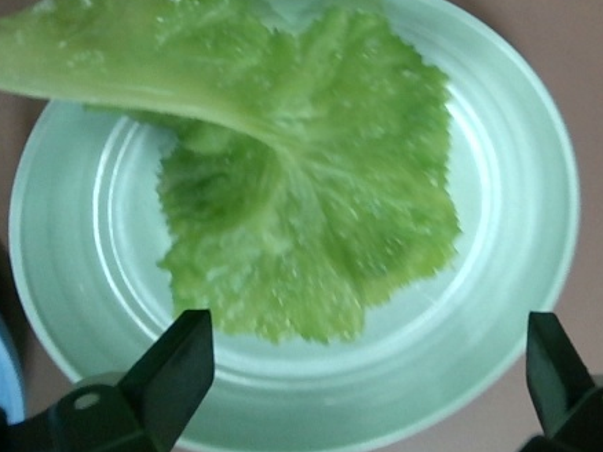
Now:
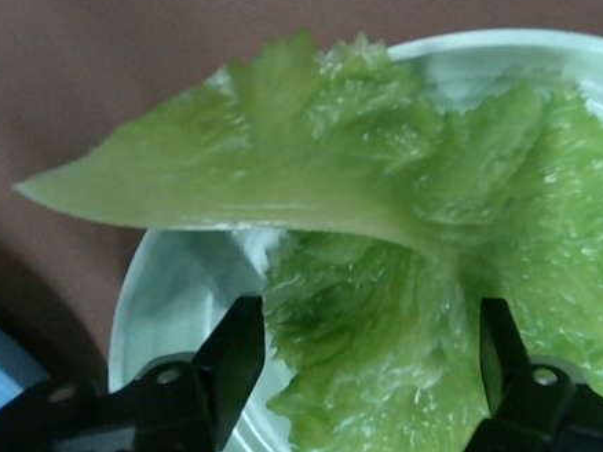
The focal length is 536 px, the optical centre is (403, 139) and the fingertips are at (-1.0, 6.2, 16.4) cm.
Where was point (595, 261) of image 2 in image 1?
[410, 149]
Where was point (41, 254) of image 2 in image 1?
out of view
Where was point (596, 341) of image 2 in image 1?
[417, 208]
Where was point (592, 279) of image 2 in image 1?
[410, 163]
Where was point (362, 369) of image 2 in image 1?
[223, 234]
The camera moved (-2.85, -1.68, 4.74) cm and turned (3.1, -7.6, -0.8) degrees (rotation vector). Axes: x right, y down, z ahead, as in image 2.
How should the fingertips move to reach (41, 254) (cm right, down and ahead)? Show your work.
Same point in image 1: out of view, so can't triangulate
Depth by eye ≈ 15.3 cm
Right of the camera ≈ -10.5 cm
Down from the camera ≈ 3.3 cm
Offset = (right, down, depth) - fingertips = (-10.5, 3.3, 15.3) - (-1.0, 6.2, 16.4) = (-9.5, -2.9, -1.1) cm
Would closing now pinch that exact spot? no
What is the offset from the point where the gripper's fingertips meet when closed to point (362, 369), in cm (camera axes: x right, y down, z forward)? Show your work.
Same point in image 1: (223, 234)
Lens distortion: small
Corrected for the turn = (223, 234) rotated by (-3.1, 7.6, 0.8) degrees = (296, 258)
Parallax in y = 258 - 369 = -111 px
Pixels from centre = 258 - 139 = 119 px
Depth = (focal length · move down - pixels from centre · move ahead) / parallax = (536 · (-1.68) - 119 · 4.74) / (-111) = (-900.48 - 564.06) / (-111) = -1464.54 / (-111) = 13.2 cm
Right of the camera = (x - centre x) · depth / focal length = (362 - 403) · 13.2 / 536 = -1.0 cm
Down from the camera = (y - centre y) · depth / focal length = (369 - 139) · 13.2 / 536 = 5.7 cm
Offset = (right, down, depth) - fingertips = (-1.0, 5.7, 13.2) - (-1.0, 6.2, 16.4) = (0.0, -0.5, -3.2) cm
Would closing now pinch that exact spot? maybe
